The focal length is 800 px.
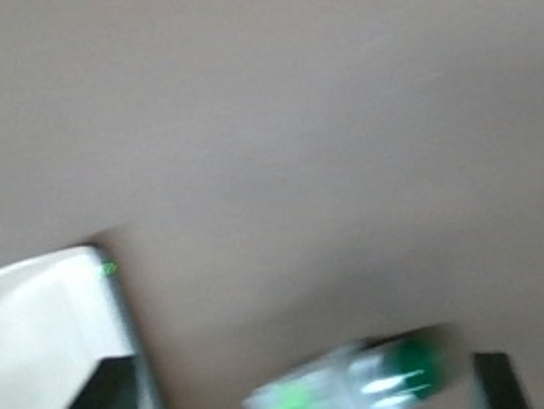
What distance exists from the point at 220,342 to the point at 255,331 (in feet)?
0.071

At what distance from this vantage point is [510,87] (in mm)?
284

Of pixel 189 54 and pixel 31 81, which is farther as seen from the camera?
pixel 31 81

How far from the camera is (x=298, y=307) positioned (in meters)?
0.362

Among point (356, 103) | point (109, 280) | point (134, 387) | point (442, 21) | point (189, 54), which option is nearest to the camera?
point (134, 387)

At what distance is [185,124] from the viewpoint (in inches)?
14.53

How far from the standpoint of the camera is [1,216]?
0.452 meters

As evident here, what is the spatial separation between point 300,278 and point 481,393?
0.220 meters

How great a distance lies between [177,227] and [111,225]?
4.2 centimetres

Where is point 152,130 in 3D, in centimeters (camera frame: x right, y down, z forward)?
(-5.5, -3.5, 38.1)

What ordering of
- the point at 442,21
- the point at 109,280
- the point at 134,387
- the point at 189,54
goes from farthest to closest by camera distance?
the point at 109,280, the point at 189,54, the point at 442,21, the point at 134,387

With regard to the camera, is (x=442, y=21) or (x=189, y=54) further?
(x=189, y=54)

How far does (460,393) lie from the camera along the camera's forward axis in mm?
329

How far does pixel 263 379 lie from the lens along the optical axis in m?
0.383

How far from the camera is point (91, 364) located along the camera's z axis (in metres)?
0.424

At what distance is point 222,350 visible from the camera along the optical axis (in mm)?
392

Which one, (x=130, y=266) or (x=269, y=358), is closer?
(x=269, y=358)

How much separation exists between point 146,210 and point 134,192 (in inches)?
0.44

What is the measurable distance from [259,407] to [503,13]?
21.6cm

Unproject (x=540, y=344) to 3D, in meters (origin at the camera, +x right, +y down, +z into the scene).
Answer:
(0.103, 0.053, 0.304)

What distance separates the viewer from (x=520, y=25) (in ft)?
0.904

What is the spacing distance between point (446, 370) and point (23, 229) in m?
0.241

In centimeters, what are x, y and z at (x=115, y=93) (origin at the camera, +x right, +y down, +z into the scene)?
(-7.4, -5.4, 38.7)
